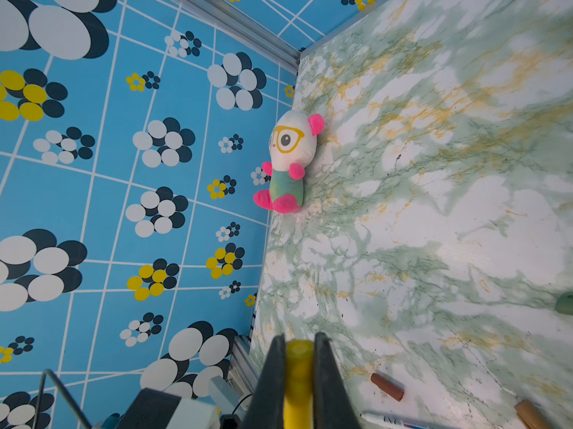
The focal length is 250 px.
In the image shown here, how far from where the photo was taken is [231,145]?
1.996 ft

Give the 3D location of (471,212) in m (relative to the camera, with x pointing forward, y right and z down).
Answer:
(0.255, 0.199, -0.002)

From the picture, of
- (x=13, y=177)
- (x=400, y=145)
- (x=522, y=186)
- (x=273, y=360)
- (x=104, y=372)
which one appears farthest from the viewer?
(x=104, y=372)

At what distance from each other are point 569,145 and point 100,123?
66.3cm

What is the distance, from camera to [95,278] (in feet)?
1.638

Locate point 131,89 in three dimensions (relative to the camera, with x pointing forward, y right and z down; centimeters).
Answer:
(48.8, -30.6, -23.4)

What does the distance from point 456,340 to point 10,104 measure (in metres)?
0.704

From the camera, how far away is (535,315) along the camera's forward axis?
0.206 meters

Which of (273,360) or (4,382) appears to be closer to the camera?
(273,360)

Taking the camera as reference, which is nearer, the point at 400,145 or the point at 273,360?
the point at 273,360

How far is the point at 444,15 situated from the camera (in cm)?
30.7

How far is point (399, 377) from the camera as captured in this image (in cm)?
29.7

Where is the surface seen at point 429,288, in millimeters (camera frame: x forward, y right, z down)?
(282, 167, 82)

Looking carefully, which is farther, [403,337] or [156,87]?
[156,87]

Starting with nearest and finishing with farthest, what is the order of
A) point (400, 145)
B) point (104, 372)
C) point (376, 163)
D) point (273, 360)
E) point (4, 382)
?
point (273, 360) → point (400, 145) → point (376, 163) → point (4, 382) → point (104, 372)

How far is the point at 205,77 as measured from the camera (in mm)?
558

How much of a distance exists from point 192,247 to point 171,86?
33.8 cm

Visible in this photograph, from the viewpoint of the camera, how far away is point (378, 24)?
1.315 ft

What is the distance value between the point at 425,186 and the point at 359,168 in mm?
113

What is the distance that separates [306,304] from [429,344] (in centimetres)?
22.1

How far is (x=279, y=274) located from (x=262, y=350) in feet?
0.559

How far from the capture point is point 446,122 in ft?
0.945

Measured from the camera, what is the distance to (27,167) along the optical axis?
427 millimetres
